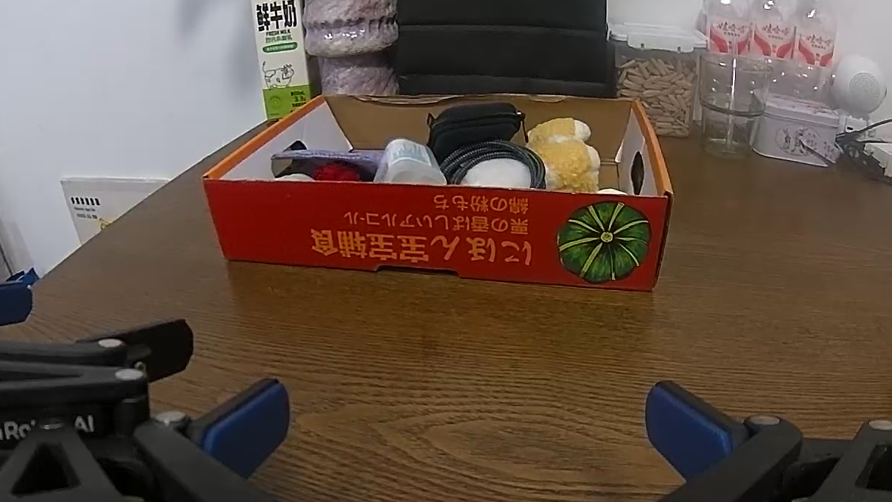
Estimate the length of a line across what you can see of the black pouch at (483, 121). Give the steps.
Real size ~ 7.6 cm
Edge pixels: (428, 140), (519, 110)
Size in the image = sqrt((519 - 428)**2 + (140 - 110)**2) = 96 px
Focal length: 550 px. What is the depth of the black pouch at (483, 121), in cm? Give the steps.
Depth = focal length * real size / size in the image = 550 * 7.6 / 96 = 43.5 cm
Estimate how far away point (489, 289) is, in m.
0.368
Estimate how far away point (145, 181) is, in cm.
102.0
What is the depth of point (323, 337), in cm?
32.9
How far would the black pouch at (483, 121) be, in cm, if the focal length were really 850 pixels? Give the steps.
Depth = focal length * real size / size in the image = 850 * 7.6 / 96 = 67.3 cm
